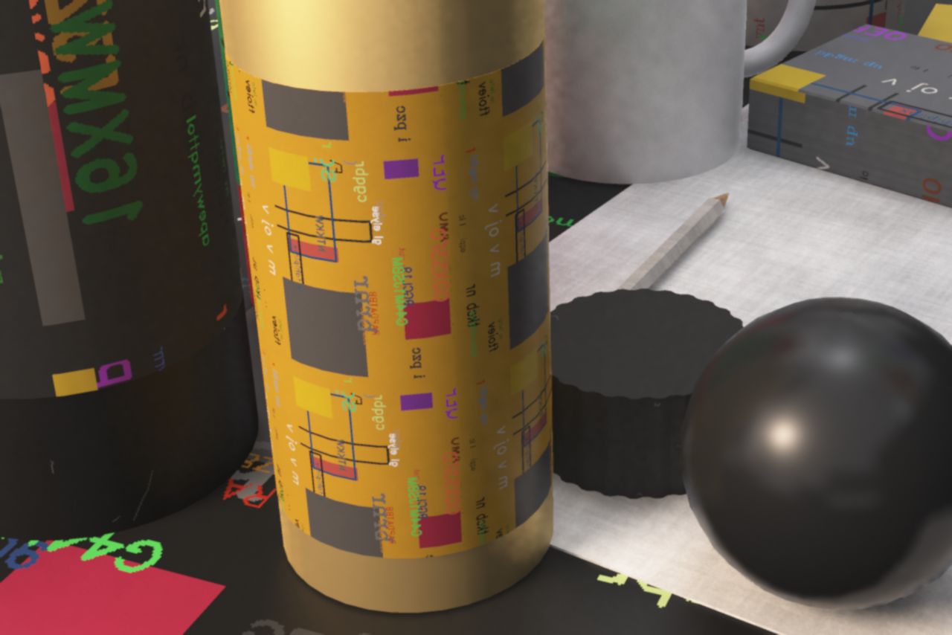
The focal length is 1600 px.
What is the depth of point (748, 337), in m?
0.335
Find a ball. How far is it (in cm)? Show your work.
Pixel: (826, 453)
Edge pixels: (816, 298), (816, 607)
Span in pixels = 607 − 298 = 309 px
Real span ≈ 6.4 cm
Distance = focal length × real span / span in pixels = 1600 × 6.4 / 309 = 33.1 cm
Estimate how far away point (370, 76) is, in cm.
29.4
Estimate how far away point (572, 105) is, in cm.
54.7
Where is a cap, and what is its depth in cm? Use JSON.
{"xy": [628, 386], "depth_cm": 38.1}
